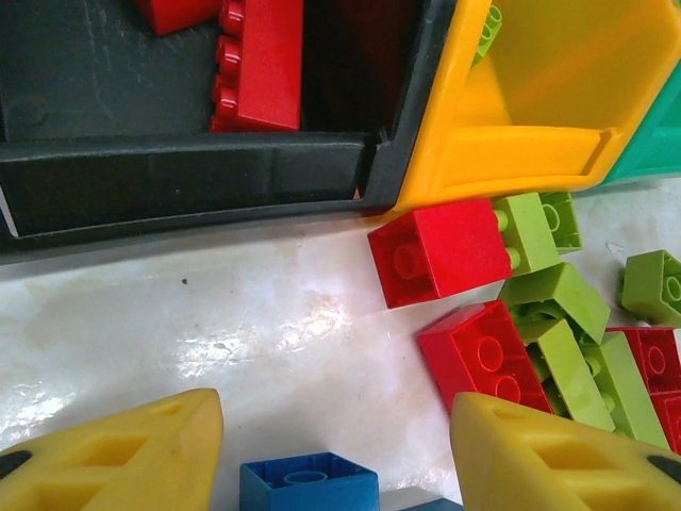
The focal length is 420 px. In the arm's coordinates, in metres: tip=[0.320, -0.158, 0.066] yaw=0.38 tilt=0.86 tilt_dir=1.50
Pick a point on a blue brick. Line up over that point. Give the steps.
Blue brick: pixel (325, 481)
Where the gripper would land: (265, 403)
Offset right in the picture ≈ 0.008 m
Offset up in the picture ≈ -0.019 m
Picture right, in the arm's axes = (cos(yaw), sin(yaw)) = (cos(0.38), sin(0.38)) = (0.929, 0.371)
Picture up, in the arm's axes = (-sin(yaw), cos(yaw)) = (-0.371, 0.929)
Move = offset right × picture right + offset up × picture up = 0.008 × (0.929, 0.371) + (-0.019) × (-0.371, 0.929) = (0.014, -0.015) m
Goal = tip + move = (0.320, -0.158) + (0.014, -0.015) = (0.334, -0.173) m
Distance to move = √(0.014² + (-0.015)²) = 0.021 m
Lined up to begin with (within 0.02 m)? 0.021 ≥ 0.02, so no
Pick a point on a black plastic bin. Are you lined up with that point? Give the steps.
Black plastic bin: pixel (110, 157)
Where the gripper would land: (265, 403)
Offset right in the picture ≈ -0.054 m
Offset up in the picture ≈ 0.054 m
Picture right, in the arm's axes = (cos(yaw), sin(yaw)) = (cos(0.38), sin(0.38)) = (0.929, 0.371)
Picture up, in the arm's axes = (-sin(yaw), cos(yaw)) = (-0.371, 0.929)
Move = offset right × picture right + offset up × picture up = -0.054 × (0.929, 0.371) + 0.054 × (-0.371, 0.929) = (-0.070, 0.030) m
Goal = tip + move = (0.320, -0.158) + (-0.070, 0.030) = (0.250, -0.128) m
Distance to move = √((-0.070)² + 0.030²) = 0.076 m
Lined up (within 0.02 m)? 0.076 ≥ 0.02, so no
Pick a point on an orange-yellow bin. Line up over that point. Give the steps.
Orange-yellow bin: pixel (543, 116)
Where the gripper would land: (265, 403)
Offset right in the picture ≈ 0.126 m
Offset up in the picture ≈ 0.135 m
Picture right, in the arm's axes = (cos(yaw), sin(yaw)) = (cos(0.38), sin(0.38)) = (0.929, 0.371)
Picture up, in the arm's axes = (-sin(yaw), cos(yaw)) = (-0.371, 0.929)
Move = offset right × picture right + offset up × picture up = 0.126 × (0.929, 0.371) + 0.135 × (-0.371, 0.929) = (0.067, 0.172) m
Goal = tip + move = (0.320, -0.158) + (0.067, 0.172) = (0.387, 0.014) m
Distance to move = √(0.067² + 0.172²) = 0.185 m
Lined up to begin with (within 0.02 m)? 0.185 ≥ 0.02, so no
